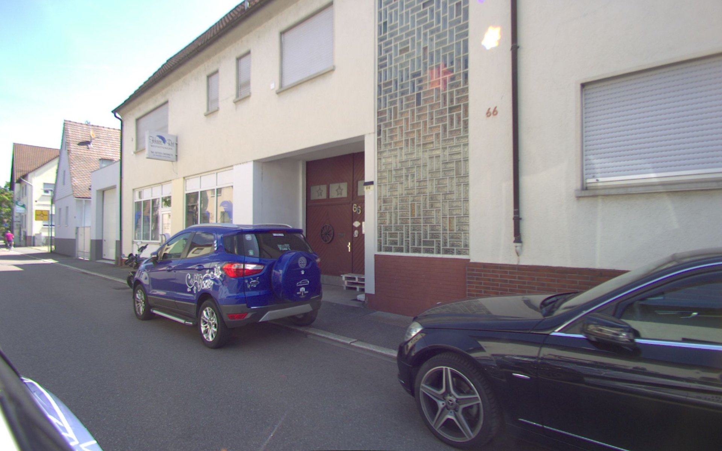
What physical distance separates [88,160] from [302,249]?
27.1 meters

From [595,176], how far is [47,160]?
6873 centimetres

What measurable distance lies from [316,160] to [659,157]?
8215 millimetres

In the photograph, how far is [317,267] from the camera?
5.16m

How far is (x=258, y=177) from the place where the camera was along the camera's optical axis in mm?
10081

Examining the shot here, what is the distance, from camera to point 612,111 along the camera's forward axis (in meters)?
4.64

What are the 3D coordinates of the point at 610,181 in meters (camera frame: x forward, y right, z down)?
(4.67, 3.18, -0.52)

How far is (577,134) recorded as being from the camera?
481 cm

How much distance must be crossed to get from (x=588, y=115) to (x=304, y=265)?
4.14 meters

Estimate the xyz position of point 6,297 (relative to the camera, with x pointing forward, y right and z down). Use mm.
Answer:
(8829, -8196, 1682)

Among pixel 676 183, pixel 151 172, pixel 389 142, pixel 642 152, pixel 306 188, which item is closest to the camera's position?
pixel 676 183

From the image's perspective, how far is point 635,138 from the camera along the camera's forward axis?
4.47 metres

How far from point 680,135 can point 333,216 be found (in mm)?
7585

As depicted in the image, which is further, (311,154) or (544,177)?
(311,154)

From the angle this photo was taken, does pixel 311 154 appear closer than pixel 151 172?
Yes

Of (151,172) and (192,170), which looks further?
(151,172)

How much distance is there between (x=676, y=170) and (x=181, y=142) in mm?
13239

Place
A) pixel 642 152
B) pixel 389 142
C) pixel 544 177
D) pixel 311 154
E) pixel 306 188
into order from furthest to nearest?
1. pixel 306 188
2. pixel 311 154
3. pixel 389 142
4. pixel 544 177
5. pixel 642 152

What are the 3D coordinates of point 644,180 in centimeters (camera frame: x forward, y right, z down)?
(445, 343, -50)

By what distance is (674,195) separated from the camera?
13.7ft

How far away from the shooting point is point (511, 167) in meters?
5.36

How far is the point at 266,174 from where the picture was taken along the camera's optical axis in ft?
33.6

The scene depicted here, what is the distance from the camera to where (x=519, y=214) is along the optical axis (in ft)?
17.3
